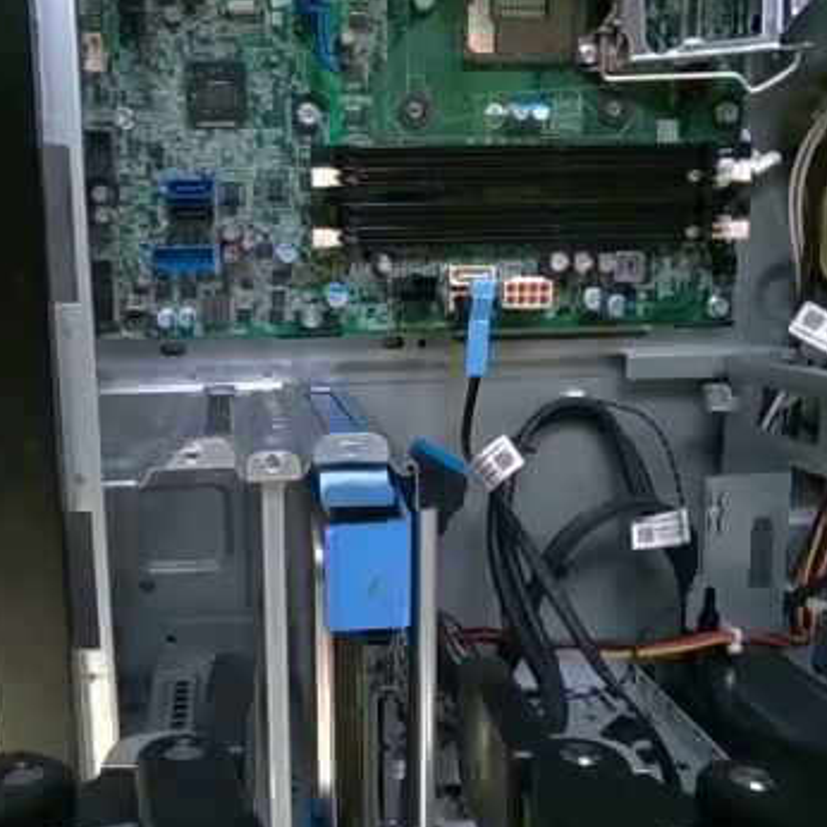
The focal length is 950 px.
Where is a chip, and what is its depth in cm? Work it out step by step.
Location: (213, 82)
Edge pixels: (217, 63), (217, 127)
Apparent size = 127 - 63 = 64 px
Real size ≈ 2.2 cm
Depth = focal length · real size / apparent size = 950 · 2.2 / 64 = 32.7 cm
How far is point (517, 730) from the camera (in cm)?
12.2
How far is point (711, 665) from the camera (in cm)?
34.6
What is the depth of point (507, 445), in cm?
33.6
